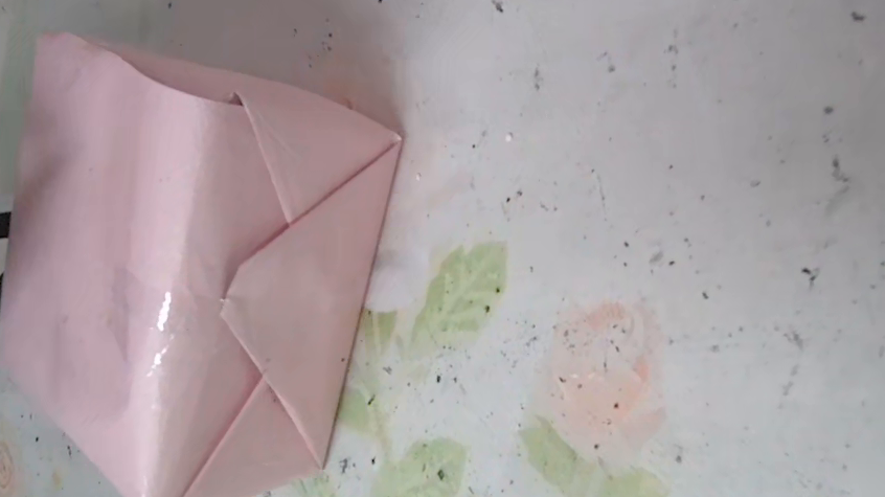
Is the pink paper's width bigger than 30cm? (yes/no)
Answer:
No
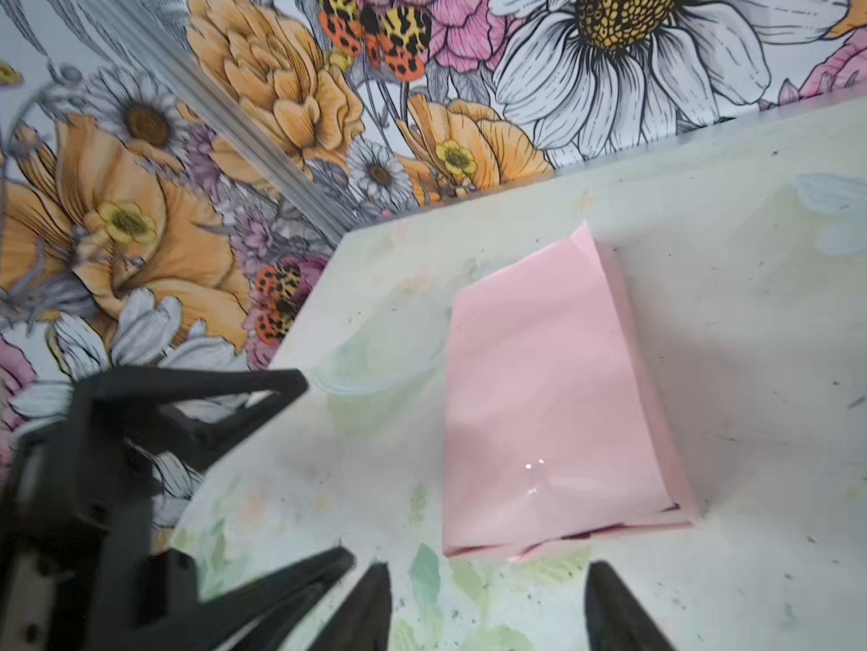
Is the gift box's width bigger than 9cm? (yes/no)
Answer:
Yes
